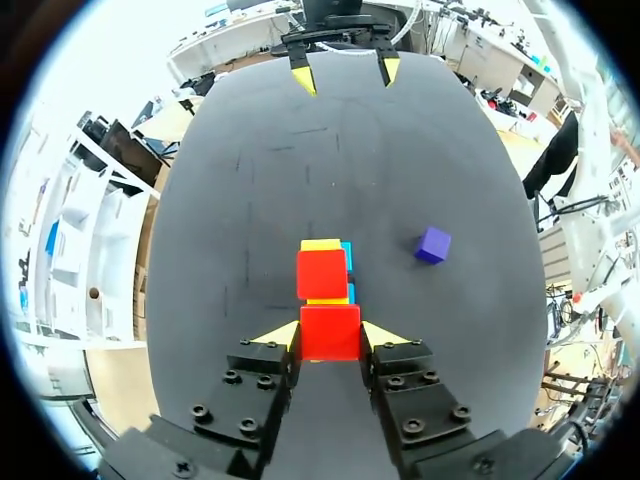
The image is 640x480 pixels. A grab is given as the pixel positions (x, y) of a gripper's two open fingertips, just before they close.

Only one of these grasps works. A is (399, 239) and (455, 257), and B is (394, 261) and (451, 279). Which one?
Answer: A

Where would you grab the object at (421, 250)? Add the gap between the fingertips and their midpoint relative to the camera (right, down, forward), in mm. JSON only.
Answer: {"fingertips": [[410, 239], [447, 256]], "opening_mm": 53, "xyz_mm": [121, 4, 235]}

